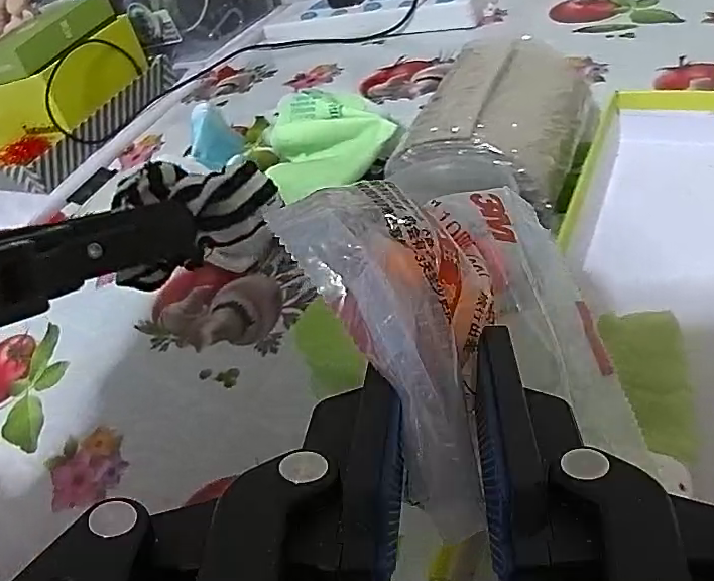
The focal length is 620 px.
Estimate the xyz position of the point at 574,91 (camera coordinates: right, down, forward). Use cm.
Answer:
(11.9, -10.8, 31.3)

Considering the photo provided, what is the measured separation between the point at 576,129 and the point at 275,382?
201 mm

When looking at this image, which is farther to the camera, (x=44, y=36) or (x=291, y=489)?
(x=44, y=36)

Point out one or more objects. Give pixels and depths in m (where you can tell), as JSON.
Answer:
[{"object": "power strip", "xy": [388, 8], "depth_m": 0.561}, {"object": "sock", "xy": [207, 205], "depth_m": 0.205}, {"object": "clear plastic packet", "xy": [439, 280]}, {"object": "light green cloth", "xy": [650, 351], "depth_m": 0.199}]

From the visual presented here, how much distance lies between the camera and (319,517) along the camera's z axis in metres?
0.078

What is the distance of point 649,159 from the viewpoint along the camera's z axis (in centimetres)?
31.1

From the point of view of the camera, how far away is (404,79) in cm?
48.9

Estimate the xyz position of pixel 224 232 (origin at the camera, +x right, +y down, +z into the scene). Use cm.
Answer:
(-4.5, -1.9, 20.7)

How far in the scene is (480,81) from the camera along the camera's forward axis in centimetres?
30.5

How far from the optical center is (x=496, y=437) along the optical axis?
8.6 centimetres

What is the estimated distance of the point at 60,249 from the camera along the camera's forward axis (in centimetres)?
15.8

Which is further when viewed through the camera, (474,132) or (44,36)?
(44,36)

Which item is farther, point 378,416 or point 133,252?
point 133,252

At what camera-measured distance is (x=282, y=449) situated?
268 mm

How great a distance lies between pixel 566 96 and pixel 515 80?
0.031m

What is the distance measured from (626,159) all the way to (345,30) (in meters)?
0.376

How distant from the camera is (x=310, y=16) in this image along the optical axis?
0.623 meters

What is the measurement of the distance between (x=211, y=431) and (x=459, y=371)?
0.205m
